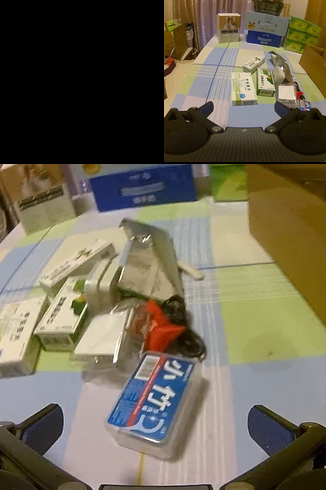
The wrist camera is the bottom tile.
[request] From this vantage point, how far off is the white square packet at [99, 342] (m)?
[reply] 0.262 m
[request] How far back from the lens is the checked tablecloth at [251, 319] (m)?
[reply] 0.303 m
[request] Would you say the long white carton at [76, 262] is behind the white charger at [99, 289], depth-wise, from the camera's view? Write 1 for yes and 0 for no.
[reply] 1
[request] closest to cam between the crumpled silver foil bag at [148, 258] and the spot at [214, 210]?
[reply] the crumpled silver foil bag at [148, 258]
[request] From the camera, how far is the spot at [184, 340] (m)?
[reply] 0.278 m
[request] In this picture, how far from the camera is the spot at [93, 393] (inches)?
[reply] 10.4 in
